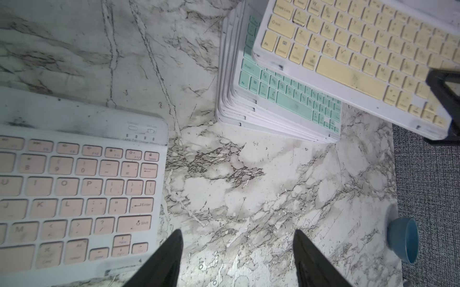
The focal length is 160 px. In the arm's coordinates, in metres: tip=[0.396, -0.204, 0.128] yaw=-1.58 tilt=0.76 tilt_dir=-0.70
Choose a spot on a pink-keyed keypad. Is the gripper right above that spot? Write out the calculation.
Pink-keyed keypad: pixel (74, 186)
Going straight down, the gripper lands at: (184, 198)
Error right in the picture ≈ -0.097 m
Error up in the picture ≈ 0.021 m
Picture right, in the arm's axes = (cos(yaw), sin(yaw)) = (cos(-1.58), sin(-1.58)) = (-0.009, -1.000)
Picture up, in the arm's axes = (-sin(yaw), cos(yaw)) = (1.000, -0.009)
Move = error right × picture right + error up × picture up = -0.097 × (-0.009, -1.000) + 0.021 × (1.000, -0.009) = (0.022, 0.097) m
New position = tip + move = (0.396, -0.204) + (0.022, 0.097) = (0.418, -0.107) m
Distance to move = √(0.022² + 0.097²) = 0.099 m
Lined up (within 0.02 m)? 0.099 ≥ 0.02, so no
